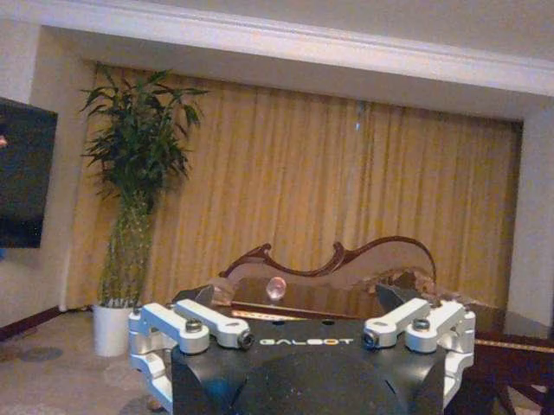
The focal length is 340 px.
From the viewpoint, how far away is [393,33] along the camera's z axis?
7.909 ft

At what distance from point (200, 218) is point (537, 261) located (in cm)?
283.1

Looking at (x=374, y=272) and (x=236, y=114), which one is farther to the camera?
(x=236, y=114)

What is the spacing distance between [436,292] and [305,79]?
1.971 meters

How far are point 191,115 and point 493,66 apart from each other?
7.691 ft

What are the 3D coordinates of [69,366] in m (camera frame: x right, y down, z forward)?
(-1.349, 1.005, 2.185)

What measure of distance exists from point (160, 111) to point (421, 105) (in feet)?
7.533

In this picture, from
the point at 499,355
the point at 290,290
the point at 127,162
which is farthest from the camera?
the point at 127,162

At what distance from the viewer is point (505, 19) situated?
2112mm

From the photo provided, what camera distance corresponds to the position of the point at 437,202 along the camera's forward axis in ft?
10.849

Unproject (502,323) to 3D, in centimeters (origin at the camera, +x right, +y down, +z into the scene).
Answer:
(82.1, 41.2, 123.2)

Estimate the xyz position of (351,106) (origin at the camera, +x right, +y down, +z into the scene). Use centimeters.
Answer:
(70.8, -101.6, 329.4)

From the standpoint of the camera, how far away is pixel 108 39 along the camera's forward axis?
2514 millimetres

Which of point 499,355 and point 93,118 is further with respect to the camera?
point 93,118

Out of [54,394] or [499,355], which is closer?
[499,355]

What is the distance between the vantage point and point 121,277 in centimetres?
262.1

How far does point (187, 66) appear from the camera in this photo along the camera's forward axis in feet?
9.379

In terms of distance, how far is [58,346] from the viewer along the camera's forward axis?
243.9 cm

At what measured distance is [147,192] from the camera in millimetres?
2532

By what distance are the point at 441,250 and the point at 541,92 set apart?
153.4cm

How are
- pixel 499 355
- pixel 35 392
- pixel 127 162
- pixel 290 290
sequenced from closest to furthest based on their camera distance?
pixel 499 355 < pixel 290 290 < pixel 35 392 < pixel 127 162

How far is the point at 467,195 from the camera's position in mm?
3319

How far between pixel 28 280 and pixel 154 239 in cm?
99.7
